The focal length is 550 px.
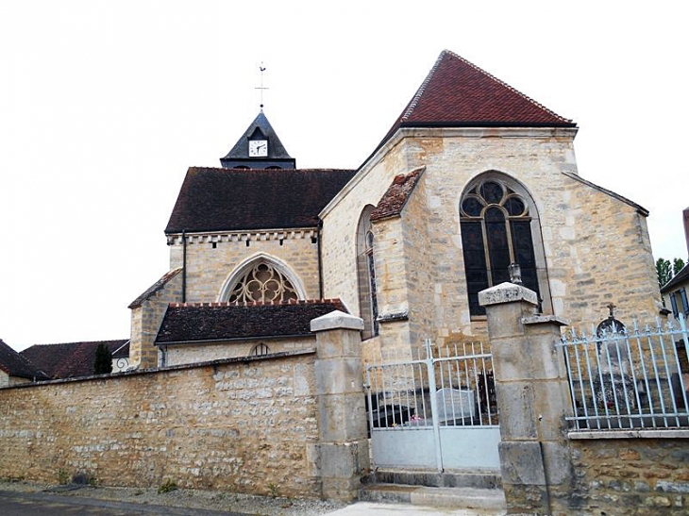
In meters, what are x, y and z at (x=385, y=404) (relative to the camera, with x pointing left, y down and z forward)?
(-0.57, 2.03, 7.67)

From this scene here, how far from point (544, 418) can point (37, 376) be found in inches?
1161

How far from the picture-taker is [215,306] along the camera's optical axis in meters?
14.9

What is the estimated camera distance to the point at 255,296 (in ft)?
61.7

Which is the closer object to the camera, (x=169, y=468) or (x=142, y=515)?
(x=142, y=515)

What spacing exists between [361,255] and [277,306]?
267 centimetres

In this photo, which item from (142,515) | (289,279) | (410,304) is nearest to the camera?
(142,515)

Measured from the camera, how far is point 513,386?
5988mm

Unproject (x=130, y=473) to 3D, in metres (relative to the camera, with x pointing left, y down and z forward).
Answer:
(3.51, 3.53, 9.08)

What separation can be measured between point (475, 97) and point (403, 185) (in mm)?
3814

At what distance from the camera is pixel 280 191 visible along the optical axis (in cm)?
2048

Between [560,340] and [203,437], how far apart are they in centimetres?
526

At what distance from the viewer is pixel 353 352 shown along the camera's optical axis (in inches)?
292

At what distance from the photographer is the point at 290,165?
29188mm

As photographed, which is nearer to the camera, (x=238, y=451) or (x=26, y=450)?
(x=238, y=451)

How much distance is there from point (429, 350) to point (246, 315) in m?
8.29

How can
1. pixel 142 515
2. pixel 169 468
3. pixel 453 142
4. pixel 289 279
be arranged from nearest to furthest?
pixel 142 515, pixel 169 468, pixel 453 142, pixel 289 279

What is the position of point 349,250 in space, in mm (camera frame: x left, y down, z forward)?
(-144, -210, 15352)

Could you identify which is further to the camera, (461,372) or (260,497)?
(461,372)

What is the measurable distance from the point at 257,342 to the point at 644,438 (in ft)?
32.3

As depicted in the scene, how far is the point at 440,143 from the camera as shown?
1262 cm

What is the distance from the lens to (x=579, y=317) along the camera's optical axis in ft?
38.5

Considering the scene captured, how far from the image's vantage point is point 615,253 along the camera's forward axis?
1152 cm
